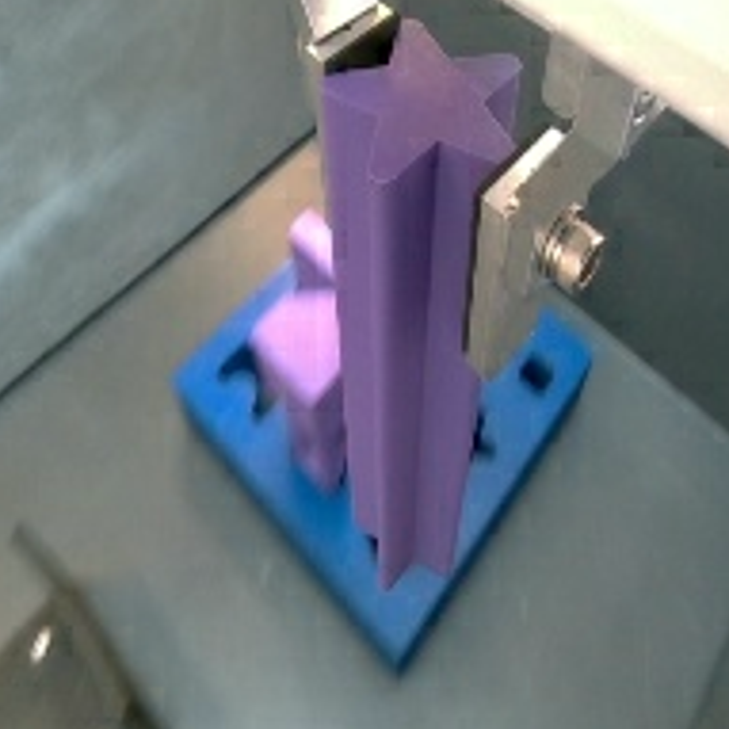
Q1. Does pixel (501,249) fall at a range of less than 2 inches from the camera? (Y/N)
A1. N

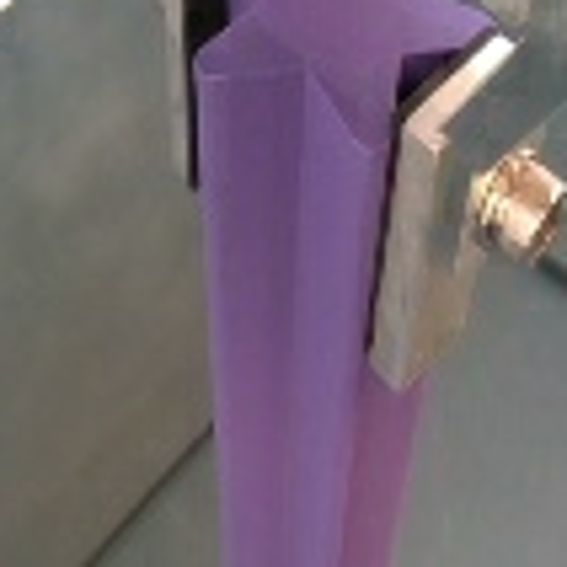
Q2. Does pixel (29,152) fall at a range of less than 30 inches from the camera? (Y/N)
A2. Y

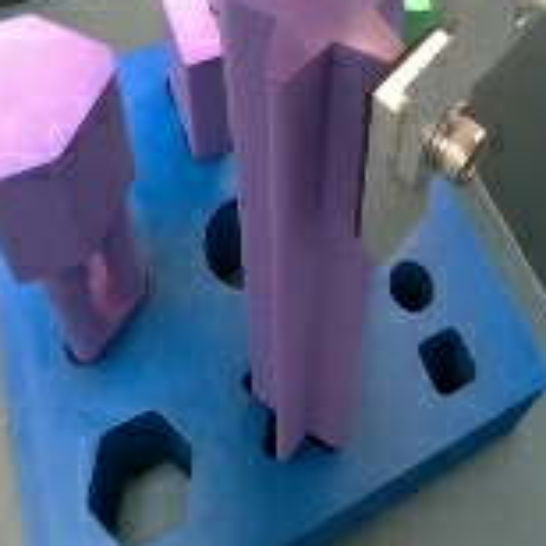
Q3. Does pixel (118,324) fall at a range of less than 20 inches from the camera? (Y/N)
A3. Y

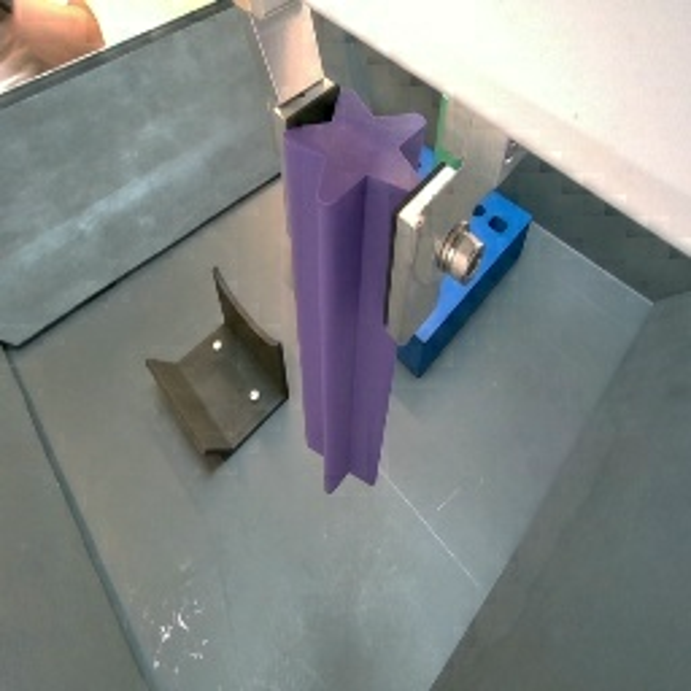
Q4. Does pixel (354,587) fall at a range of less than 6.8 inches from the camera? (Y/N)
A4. N

